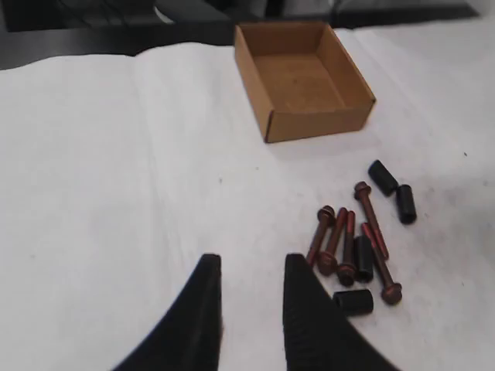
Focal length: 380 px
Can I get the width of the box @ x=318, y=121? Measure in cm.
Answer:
13.9 cm
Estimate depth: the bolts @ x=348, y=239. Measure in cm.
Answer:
34.5 cm
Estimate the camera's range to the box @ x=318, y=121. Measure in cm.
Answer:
42.0 cm
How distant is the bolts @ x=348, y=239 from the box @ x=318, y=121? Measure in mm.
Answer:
139 mm
